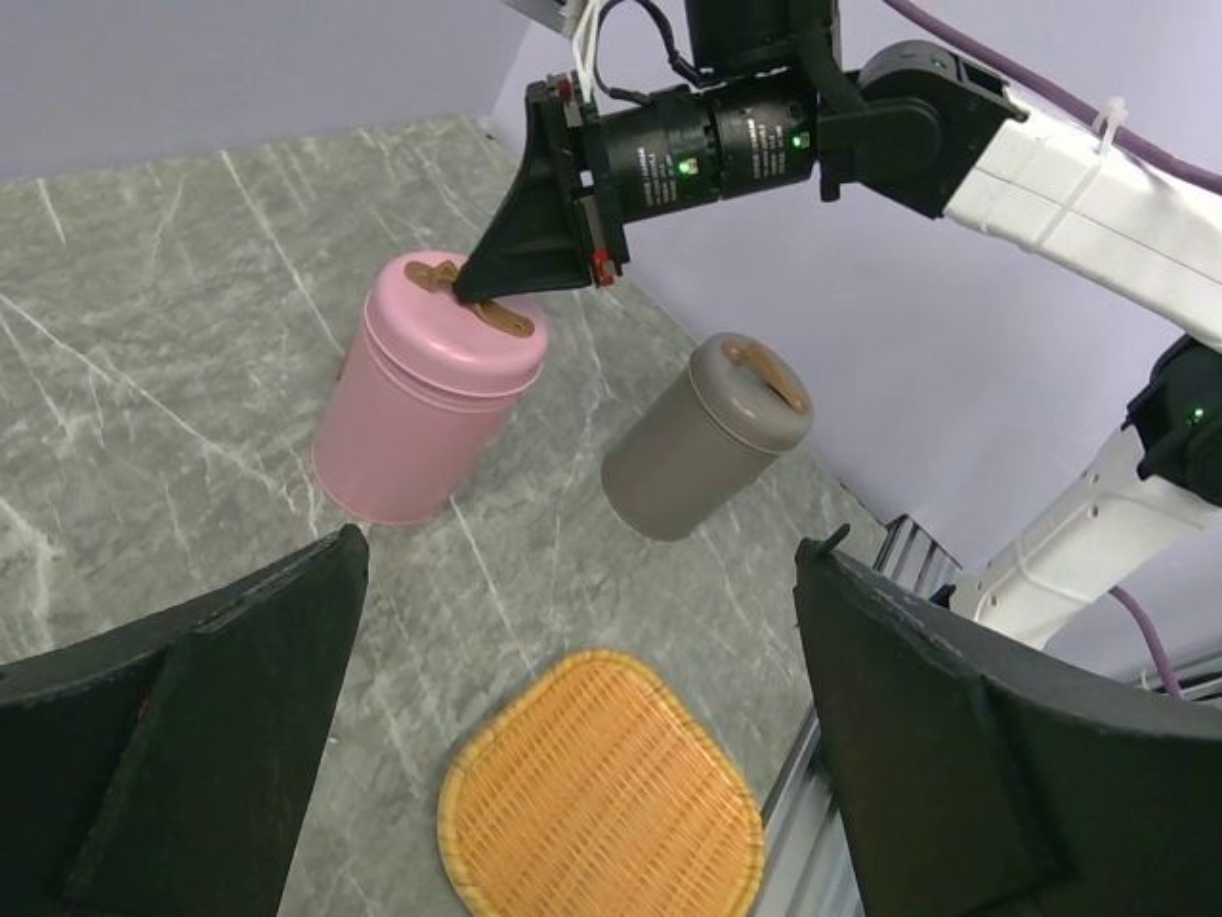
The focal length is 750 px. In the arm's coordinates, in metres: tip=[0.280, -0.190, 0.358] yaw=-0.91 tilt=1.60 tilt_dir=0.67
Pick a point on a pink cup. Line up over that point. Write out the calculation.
Pink cup: at (430, 383)
Spot straight below the gripper: (275, 888)
Error right in the image ≈ -0.008 m (measured parallel to the ground, though from here the point appears right of the landing spot)
Error up in the image ≈ 0.224 m
Image right, in the arm's axes = (cos(yaw), sin(yaw)) = (cos(-0.91), sin(-0.91)) = (0.614, -0.790)
Image up, in the arm's axes = (-sin(yaw), cos(yaw)) = (0.790, 0.614)
Move = error right × image right + error up × image up = -0.008 × (0.614, -0.790) + 0.224 × (0.790, 0.614) = (0.172, 0.144) m
Target = tip + move = (0.280, -0.190) + (0.172, 0.144) = (0.452, -0.046) m
Length of the move = √(0.172² + 0.144²) = 0.224 m
Lined up to begin with (within 0.02 m)? 0.224 ≥ 0.02, so no
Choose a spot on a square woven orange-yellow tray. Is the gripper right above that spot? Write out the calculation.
Square woven orange-yellow tray: at (592, 803)
Spot straight below the gripper: (275, 888)
Error right in the image ≈ 0.177 m
Error up in the image ≈ 0.069 m
Image right, in the arm's axes = (cos(yaw), sin(yaw)) = (cos(-0.91), sin(-0.91)) = (0.614, -0.790)
Image up, in the arm's axes = (-sin(yaw), cos(yaw)) = (0.790, 0.614)
Move = error right × image right + error up × image up = 0.177 × (0.614, -0.790) + 0.069 × (0.790, 0.614) = (0.163, -0.097) m
Target = tip + move = (0.280, -0.190) + (0.163, -0.097) = (0.443, -0.287) m
Length of the move = √(0.163² + (-0.097)²) = 0.190 m
Lined up (within 0.02 m)? 0.190 ≥ 0.02, so no
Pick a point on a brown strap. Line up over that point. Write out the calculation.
Brown strap: at (753, 354)
Spot straight below the gripper: (275, 888)
Error right in the image ≈ 0.217 m
Error up in the image ≈ 0.354 m
Image right, in the arm's axes = (cos(yaw), sin(yaw)) = (cos(-0.91), sin(-0.91)) = (0.614, -0.790)
Image up, in the arm's axes = (-sin(yaw), cos(yaw)) = (0.790, 0.614)
Move = error right × image right + error up × image up = 0.217 × (0.614, -0.790) + 0.354 × (0.790, 0.614) = (0.413, 0.046) m
Target = tip + move = (0.280, -0.190) + (0.413, 0.046) = (0.693, -0.144) m
Length of the move = √(0.413² + 0.046²) = 0.416 m
Lined up to begin with (within 0.02 m)? 0.416 ≥ 0.02, so no
